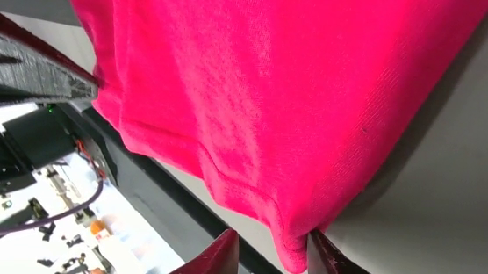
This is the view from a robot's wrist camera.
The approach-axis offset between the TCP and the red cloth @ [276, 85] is 2.0 centimeters.
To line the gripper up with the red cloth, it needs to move 0.2 centimeters to the right.
